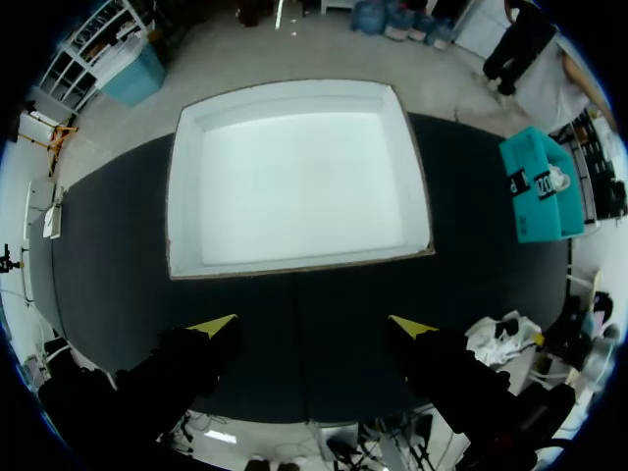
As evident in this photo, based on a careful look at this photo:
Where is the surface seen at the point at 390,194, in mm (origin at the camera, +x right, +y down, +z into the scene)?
(137, -84, 355)

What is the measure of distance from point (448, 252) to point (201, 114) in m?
0.55

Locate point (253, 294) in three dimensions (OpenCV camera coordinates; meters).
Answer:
(-0.107, 0.095, 0.344)

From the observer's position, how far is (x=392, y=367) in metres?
0.34

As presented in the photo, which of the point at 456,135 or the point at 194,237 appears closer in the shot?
the point at 194,237

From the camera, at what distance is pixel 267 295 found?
0.34 meters

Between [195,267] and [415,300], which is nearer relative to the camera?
[195,267]

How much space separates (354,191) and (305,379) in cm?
36.8

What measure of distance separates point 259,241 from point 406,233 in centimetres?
25.4

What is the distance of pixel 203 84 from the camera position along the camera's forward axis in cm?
42.4

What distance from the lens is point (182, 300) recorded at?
1.118ft

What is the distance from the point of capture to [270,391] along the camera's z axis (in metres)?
0.34

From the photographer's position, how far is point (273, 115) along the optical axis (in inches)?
13.78

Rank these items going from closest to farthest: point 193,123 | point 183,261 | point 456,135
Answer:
1. point 183,261
2. point 193,123
3. point 456,135

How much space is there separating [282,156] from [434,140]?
32.8 centimetres

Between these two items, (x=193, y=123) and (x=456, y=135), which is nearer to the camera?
(x=193, y=123)

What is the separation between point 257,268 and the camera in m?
0.27

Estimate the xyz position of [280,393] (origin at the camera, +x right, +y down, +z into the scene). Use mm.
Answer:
(-71, 316, 338)

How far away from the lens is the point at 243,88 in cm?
25.9

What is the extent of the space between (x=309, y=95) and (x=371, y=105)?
0.12 metres

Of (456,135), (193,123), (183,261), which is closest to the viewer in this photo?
(183,261)

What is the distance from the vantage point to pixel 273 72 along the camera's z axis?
445 mm

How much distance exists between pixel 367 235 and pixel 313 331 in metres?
0.19
